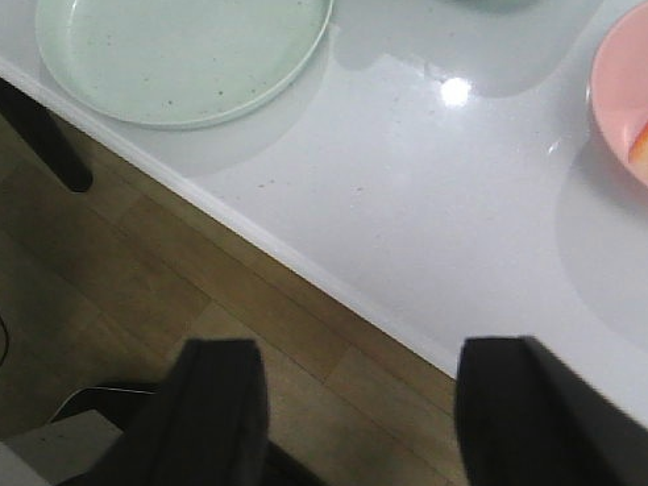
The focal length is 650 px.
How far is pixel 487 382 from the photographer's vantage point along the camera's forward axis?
0.10 m

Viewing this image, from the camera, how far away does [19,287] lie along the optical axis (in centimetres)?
122.3

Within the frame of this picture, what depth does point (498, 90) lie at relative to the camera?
0.38 meters

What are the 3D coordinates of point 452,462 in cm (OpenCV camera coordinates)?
(20.1, 34.3, 103.0)

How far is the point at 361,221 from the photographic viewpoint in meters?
0.36

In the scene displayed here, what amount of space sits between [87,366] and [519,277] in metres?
0.98

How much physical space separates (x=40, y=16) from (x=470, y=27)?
0.877 feet

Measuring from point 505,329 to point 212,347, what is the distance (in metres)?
0.25

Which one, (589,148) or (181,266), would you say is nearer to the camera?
(589,148)

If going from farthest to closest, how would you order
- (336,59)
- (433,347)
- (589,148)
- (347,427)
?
(347,427)
(336,59)
(589,148)
(433,347)

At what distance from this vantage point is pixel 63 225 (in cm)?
125.7

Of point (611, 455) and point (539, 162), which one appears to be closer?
point (611, 455)

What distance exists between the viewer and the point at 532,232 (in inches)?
13.67

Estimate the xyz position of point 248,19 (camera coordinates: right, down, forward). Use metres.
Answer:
(-0.048, -0.142, 0.408)

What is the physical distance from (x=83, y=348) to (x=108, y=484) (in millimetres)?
1167

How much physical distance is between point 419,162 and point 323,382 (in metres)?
0.78

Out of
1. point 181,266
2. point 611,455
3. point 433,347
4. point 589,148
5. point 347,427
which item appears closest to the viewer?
point 611,455

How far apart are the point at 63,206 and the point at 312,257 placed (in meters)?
1.04

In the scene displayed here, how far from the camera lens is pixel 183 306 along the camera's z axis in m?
1.17

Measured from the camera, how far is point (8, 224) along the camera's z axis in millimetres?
1272

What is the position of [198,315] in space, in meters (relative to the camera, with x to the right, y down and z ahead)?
(-0.221, 0.127, 1.162)

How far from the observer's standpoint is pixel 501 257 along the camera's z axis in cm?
34.4
